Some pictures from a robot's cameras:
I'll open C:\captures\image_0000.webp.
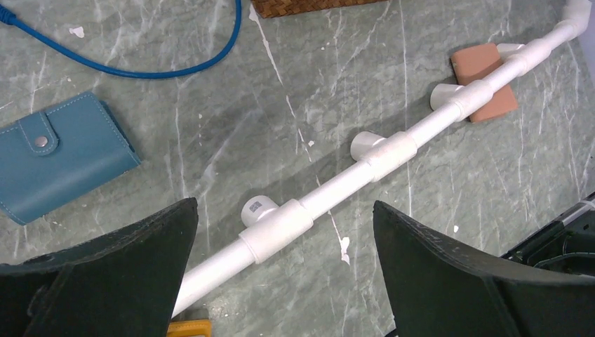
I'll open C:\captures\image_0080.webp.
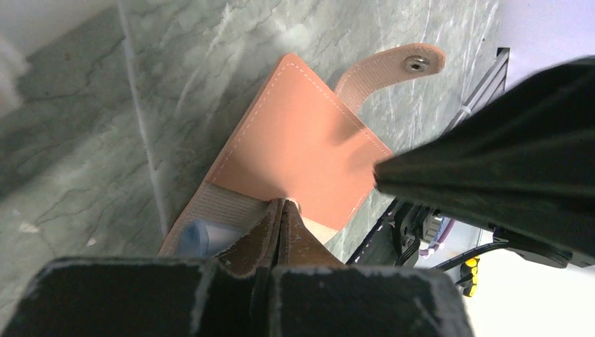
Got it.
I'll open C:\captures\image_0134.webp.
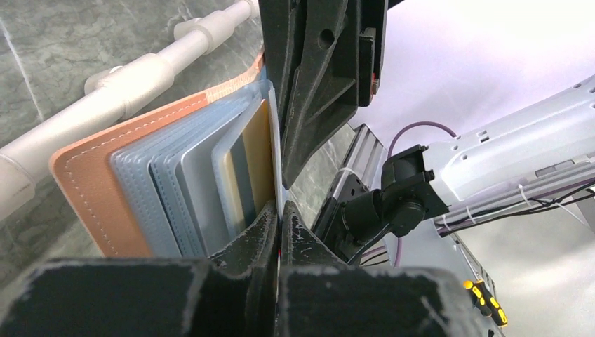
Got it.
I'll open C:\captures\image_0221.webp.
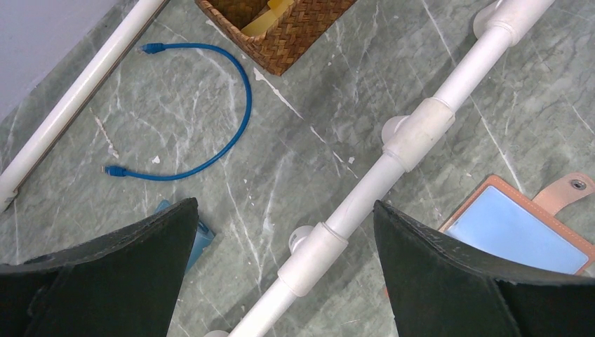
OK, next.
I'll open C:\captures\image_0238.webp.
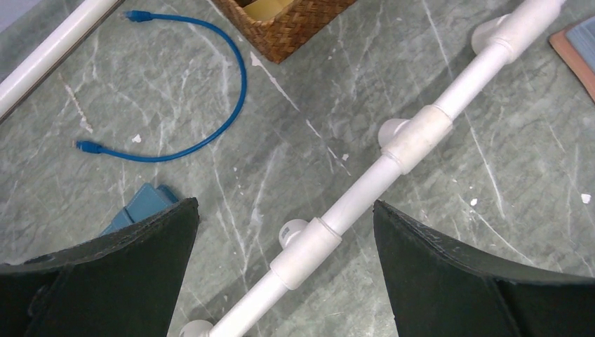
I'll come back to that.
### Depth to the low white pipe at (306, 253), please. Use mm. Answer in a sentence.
I'd say 269 mm.

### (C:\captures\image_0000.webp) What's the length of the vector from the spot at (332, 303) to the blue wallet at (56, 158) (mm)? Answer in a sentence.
It's about 311 mm.

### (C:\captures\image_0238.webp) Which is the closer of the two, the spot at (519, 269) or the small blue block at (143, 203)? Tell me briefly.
Should be the spot at (519, 269).

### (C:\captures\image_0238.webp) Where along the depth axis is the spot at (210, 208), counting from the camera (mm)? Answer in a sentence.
I'd estimate 353 mm.

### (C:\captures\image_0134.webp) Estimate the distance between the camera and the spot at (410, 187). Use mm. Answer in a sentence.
It's 348 mm away.

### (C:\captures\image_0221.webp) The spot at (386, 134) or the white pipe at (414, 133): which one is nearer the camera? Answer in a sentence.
The white pipe at (414, 133) is closer.

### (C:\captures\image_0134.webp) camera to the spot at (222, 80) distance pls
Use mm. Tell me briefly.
408 mm from the camera.

